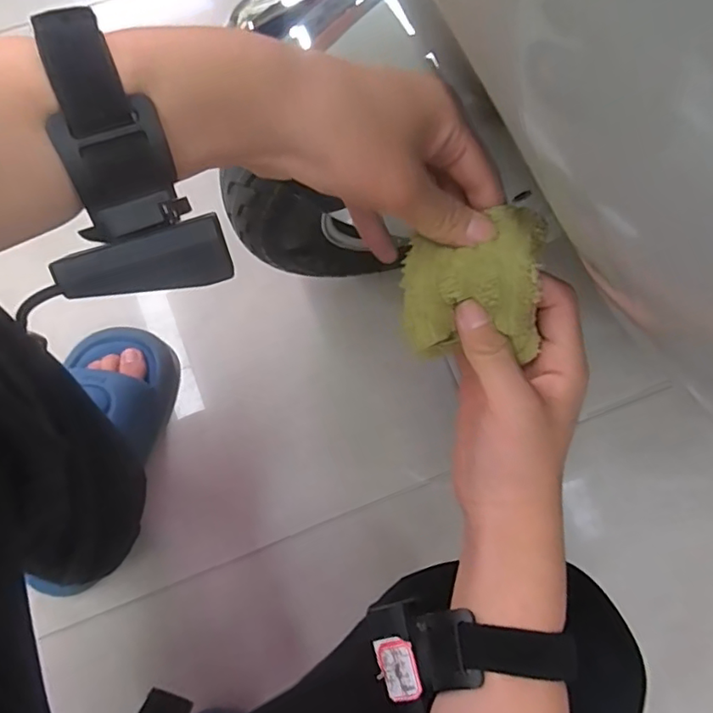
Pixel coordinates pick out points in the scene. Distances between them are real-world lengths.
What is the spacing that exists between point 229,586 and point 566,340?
1.653ft

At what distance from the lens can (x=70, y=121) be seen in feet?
0.597

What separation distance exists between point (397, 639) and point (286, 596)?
34.4 cm

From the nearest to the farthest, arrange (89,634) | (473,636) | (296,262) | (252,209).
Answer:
(473,636)
(252,209)
(296,262)
(89,634)

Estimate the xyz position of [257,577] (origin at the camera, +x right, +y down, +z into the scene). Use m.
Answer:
(-0.113, 0.253, 0.631)

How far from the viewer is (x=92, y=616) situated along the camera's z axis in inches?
24.56

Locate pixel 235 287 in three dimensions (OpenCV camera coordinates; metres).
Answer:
(-0.149, -0.085, 0.680)

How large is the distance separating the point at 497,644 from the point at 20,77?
0.988ft

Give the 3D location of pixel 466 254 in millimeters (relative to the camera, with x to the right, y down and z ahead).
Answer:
(56, -52, 279)

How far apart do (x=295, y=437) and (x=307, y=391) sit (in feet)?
0.192

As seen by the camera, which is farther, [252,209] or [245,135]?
[252,209]

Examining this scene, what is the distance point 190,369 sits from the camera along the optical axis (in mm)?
686

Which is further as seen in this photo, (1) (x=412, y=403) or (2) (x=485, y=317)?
(1) (x=412, y=403)

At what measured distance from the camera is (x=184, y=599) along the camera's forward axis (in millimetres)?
630

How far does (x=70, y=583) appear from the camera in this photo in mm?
581

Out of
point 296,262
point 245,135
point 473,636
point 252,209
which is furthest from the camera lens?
point 296,262

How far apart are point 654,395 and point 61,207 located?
0.685 meters

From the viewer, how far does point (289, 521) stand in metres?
0.654

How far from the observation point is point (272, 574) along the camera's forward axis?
0.632m

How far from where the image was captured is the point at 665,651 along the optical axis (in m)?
0.615

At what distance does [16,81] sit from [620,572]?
701 millimetres

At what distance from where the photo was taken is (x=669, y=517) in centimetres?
64.9

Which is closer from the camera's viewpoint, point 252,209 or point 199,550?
point 252,209
